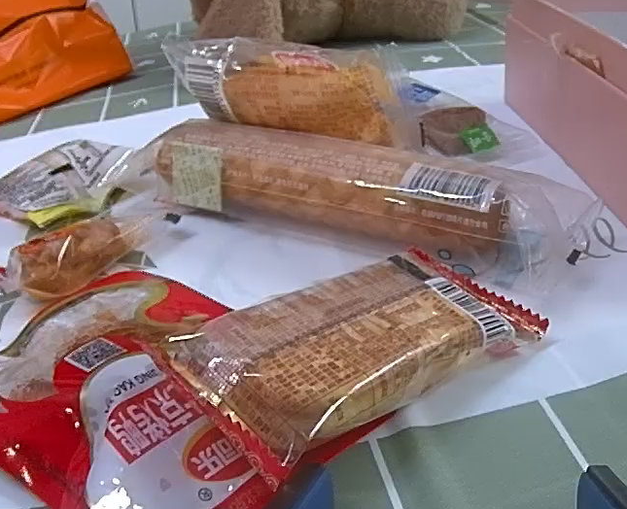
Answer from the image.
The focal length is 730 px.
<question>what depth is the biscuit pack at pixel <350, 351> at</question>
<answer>I'd estimate 17 centimeters.</answer>
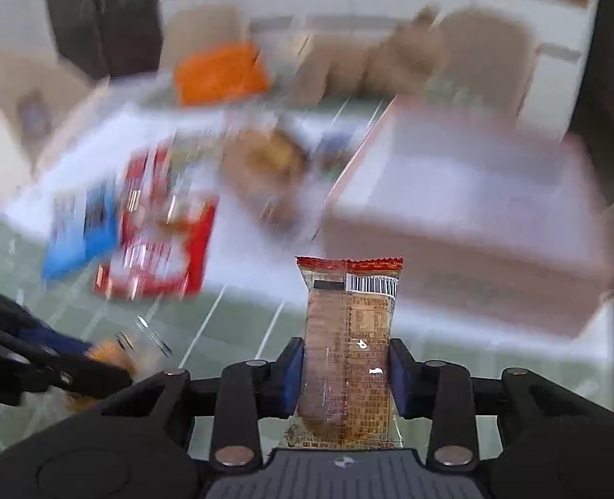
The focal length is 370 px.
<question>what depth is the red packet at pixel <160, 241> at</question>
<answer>I'd estimate 30 centimeters.</answer>
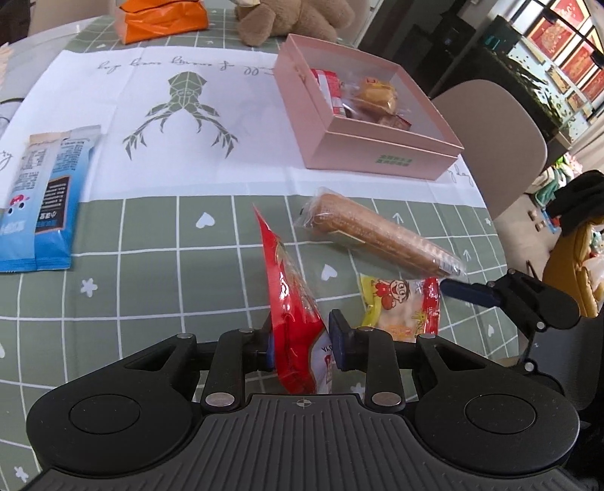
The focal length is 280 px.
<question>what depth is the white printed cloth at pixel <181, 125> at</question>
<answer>I'd estimate 25 centimeters.</answer>
